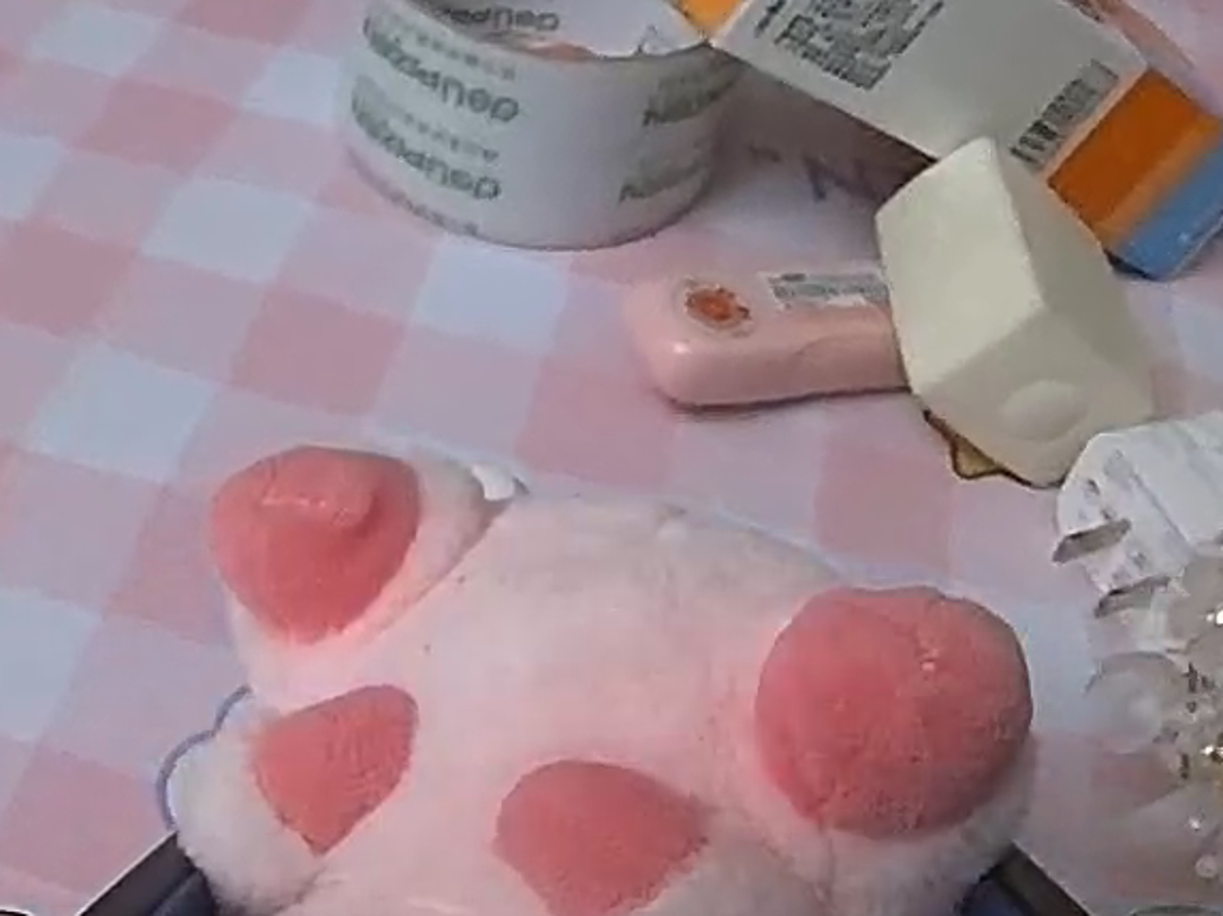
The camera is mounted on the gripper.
In a re-render with exponential distance fog, which would show stronger contrast, the pink plush toy or the white foam block at pixel x=1014, y=314?
the pink plush toy
If this photo were rotated 180 degrees, would the white foam block at pixel x=1014, y=314 end up to the right or left of the tape roll?
left
If a finger tracing straight across the picture must touch the white foam block at pixel x=1014, y=314 before the pink plush toy, does it start from the left or right?
right
Would the pink plush toy need a longer hook than the tape roll to pull it in to the camera?
no
Would a person facing the camera need to reach to their right to get the orange-white carton at pixel x=927, y=13?
no
